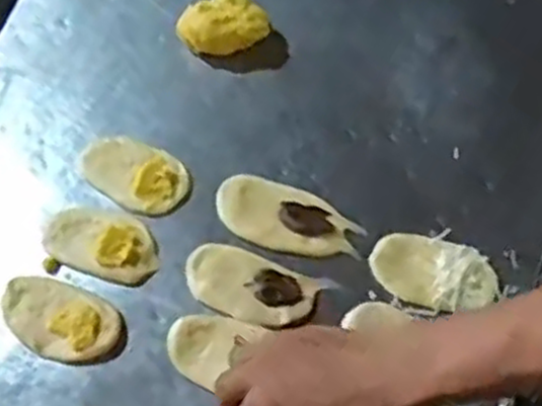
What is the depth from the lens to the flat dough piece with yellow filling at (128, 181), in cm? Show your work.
Edge pixels: (81, 154), (187, 198)
Real size across the line of sight ≈ 9.3 cm
Apparent size = sqrt((187 - 81)^2 + (198 - 154)^2) = 115 px
Focal length ≈ 780 px
Depth = focal length * real size / apparent size = 780 * 9.3 / 115 = 63.1 cm
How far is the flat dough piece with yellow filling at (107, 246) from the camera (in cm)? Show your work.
Edge pixels: (44, 225), (159, 263)
Real size across the line of sight ≈ 9.3 cm
Apparent size = sqrt((159 - 44)^2 + (263 - 225)^2) = 121 px
Depth = focal length * real size / apparent size = 780 * 9.3 / 121 = 60.0 cm
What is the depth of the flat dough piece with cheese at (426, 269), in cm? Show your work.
Edge pixels: (368, 265), (499, 283)
Real size across the line of sight ≈ 10.1 cm
Apparent size = sqrt((499 - 368)^2 + (283 - 265)^2) = 132 px
Depth = focal length * real size / apparent size = 780 * 10.1 / 132 = 59.7 cm
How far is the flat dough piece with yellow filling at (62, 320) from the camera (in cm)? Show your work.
Edge pixels: (0, 298), (122, 346)
Real size across the line of sight ≈ 9.8 cm
Apparent size = sqrt((122 - 0)^2 + (346 - 298)^2) = 131 px
Depth = focal length * real size / apparent size = 780 * 9.8 / 131 = 58.4 cm
